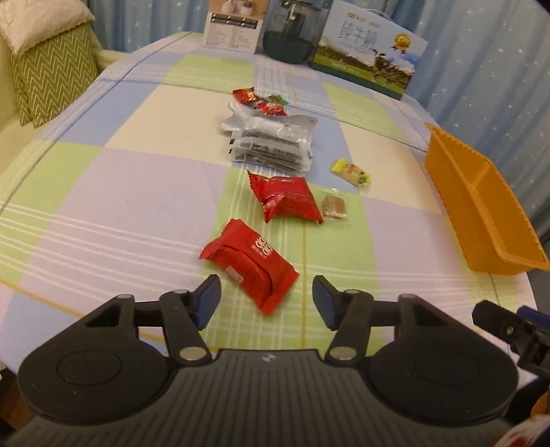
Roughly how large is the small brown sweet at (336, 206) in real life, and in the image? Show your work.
Physical size ~ 2.4 cm
Opposite edges: (321, 205), (345, 207)
Apparent size = sqrt((345 - 321)**2 + (207 - 205)**2) = 24 px
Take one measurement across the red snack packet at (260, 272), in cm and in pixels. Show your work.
Physical size ~ 6.2 cm
Opposite edges: (218, 237), (285, 293)
Apparent size = sqrt((285 - 218)**2 + (293 - 237)**2) = 87 px
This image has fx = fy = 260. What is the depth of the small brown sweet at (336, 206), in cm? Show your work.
Distance = focal length * physical size / apparent size = 260 * 2.4 / 24 = 26.0 cm
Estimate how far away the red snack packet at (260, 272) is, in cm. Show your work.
Distance = focal length * physical size / apparent size = 260 * 6.2 / 87 = 18.5 cm
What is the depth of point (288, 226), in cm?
22.5
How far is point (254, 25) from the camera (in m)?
0.476
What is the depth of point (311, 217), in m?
0.225
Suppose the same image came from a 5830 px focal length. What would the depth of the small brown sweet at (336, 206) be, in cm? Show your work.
Distance = focal length * physical size / apparent size = 5830 * 2.4 / 24 = 583.0 cm
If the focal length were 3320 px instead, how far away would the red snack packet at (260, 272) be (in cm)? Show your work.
Distance = focal length * physical size / apparent size = 3320 * 6.2 / 87 = 236.6 cm
